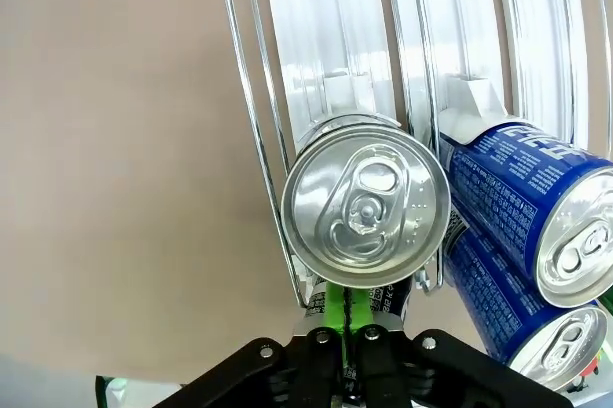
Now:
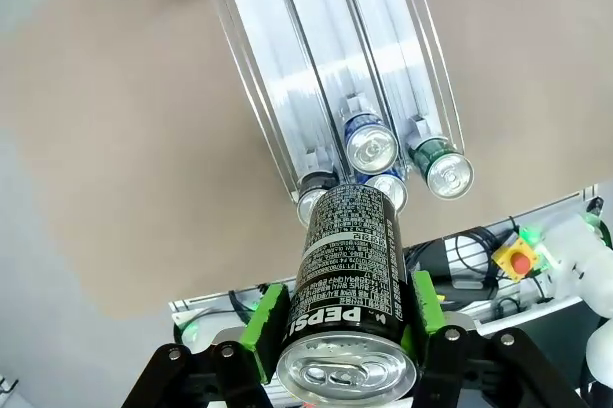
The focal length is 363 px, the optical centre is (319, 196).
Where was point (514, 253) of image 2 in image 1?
hidden
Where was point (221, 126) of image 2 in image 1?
[166, 99]
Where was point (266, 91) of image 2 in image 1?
[275, 35]
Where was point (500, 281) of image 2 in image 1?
hidden
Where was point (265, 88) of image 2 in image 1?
[274, 28]
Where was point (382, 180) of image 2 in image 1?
[579, 323]
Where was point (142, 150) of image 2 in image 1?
[27, 129]
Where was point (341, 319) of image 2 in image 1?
moved
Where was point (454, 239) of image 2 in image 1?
hidden
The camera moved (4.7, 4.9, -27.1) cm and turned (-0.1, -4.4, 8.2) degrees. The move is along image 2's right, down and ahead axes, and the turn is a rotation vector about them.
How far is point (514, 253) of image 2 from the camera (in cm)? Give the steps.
Match in image 1: hidden, so can't triangulate
Estimated depth ≈ 64.7 cm
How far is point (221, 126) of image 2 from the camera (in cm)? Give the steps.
Match in image 1: (166, 99)
Lens distortion: too large to triangulate
Estimated depth ≈ 49.5 cm
